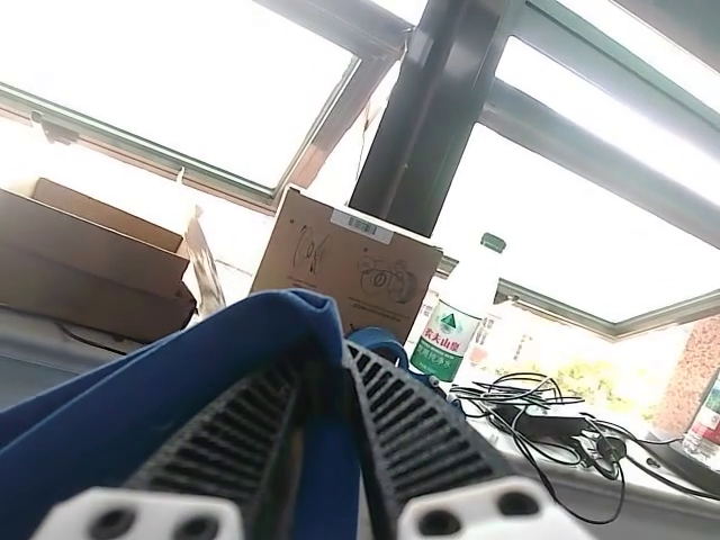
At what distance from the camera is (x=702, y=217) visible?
860mm

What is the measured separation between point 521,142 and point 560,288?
0.58m

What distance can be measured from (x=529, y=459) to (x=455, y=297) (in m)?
0.19

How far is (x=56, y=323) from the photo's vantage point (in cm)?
45.8

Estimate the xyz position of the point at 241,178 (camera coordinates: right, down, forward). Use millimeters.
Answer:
(-218, -162, 984)

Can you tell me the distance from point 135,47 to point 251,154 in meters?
0.26

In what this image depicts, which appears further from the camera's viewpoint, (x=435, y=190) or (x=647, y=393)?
(x=647, y=393)

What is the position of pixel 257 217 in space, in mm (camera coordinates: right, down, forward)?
(-192, -88, 1005)

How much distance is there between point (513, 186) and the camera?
902 mm

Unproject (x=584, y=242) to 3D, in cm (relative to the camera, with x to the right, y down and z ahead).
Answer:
(46.3, -4.0, 103.4)

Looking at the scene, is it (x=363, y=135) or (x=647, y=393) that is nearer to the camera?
(x=363, y=135)

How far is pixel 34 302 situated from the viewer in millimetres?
442

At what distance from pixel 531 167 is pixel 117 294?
2.187ft

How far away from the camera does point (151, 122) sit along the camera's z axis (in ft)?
2.93

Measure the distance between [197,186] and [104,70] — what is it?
0.24 m

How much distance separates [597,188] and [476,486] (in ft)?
2.98

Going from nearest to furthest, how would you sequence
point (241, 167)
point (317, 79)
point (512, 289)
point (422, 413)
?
point (422, 413) < point (317, 79) < point (241, 167) < point (512, 289)

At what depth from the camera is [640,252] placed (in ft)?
3.41

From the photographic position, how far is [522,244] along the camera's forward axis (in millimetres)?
1069

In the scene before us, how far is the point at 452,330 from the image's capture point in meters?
0.60

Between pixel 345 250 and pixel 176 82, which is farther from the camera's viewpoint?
pixel 176 82

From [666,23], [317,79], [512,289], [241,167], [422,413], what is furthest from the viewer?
[512,289]

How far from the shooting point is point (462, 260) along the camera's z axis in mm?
614
